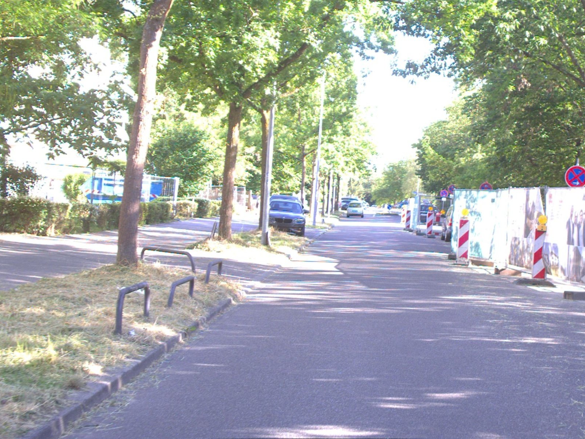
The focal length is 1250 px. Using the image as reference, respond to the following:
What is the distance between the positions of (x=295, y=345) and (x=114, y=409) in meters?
4.36

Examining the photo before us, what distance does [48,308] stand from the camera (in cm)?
1366

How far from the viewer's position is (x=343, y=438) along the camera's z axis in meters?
8.15

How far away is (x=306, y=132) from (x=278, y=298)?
183 ft

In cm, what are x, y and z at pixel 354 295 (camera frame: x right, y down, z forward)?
(102, 124, 2068)

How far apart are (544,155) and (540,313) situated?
3092cm

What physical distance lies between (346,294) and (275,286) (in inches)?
77.1

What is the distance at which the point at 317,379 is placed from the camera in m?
10.8

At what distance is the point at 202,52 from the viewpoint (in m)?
28.7

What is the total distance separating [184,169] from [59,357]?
2273 inches

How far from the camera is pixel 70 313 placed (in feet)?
44.3

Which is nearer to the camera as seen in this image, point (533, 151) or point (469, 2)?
point (469, 2)

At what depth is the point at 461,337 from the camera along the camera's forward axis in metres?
14.4

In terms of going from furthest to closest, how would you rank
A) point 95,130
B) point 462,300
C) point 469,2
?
point 95,130 > point 469,2 > point 462,300

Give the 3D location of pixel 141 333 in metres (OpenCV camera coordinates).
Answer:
(-1.44, 1.09, 12.00)

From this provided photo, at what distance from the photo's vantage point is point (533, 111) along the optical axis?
50202 mm

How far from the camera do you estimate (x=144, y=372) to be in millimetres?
10630

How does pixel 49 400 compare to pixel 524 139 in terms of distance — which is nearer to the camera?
pixel 49 400

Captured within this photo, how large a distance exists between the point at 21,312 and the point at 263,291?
7665mm

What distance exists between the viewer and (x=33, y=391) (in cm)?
848

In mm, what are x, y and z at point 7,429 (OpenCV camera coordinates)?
(-1666, 1220, 7354)

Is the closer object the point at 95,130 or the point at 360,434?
the point at 360,434

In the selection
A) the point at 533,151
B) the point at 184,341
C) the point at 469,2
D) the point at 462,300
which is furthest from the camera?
the point at 533,151
